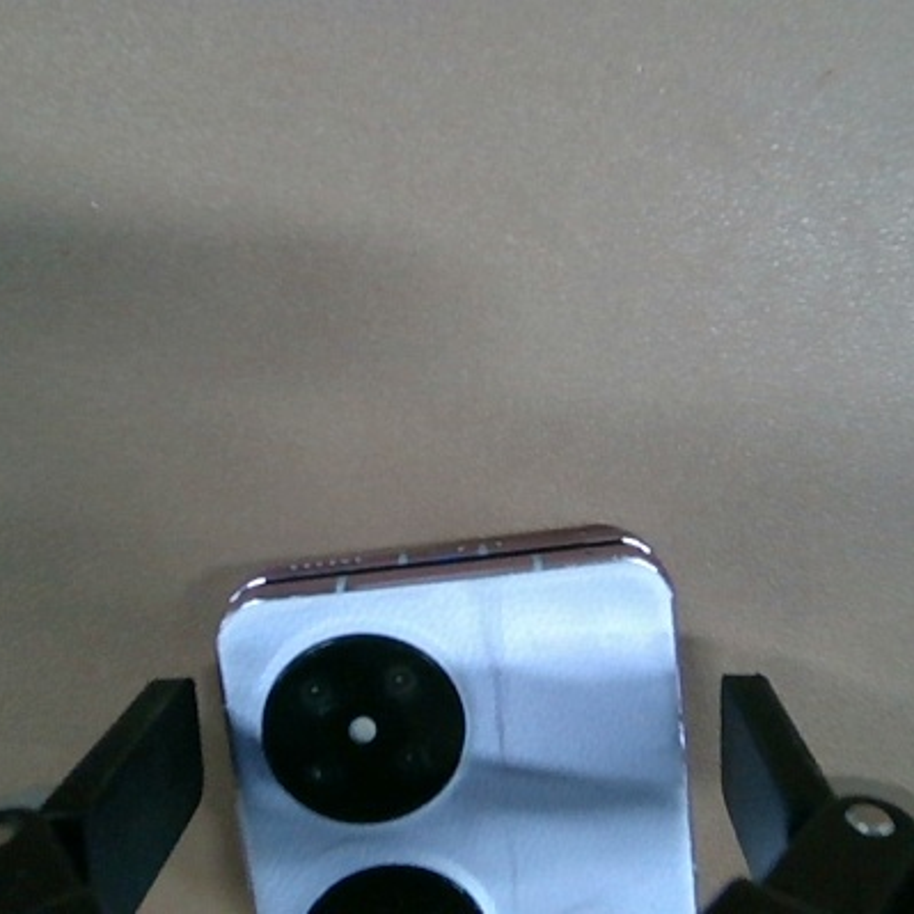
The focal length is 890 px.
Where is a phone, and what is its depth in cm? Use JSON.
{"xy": [461, 731], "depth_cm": 14.1}
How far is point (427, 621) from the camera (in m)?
0.140
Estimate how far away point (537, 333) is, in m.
0.151
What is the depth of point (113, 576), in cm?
15.2
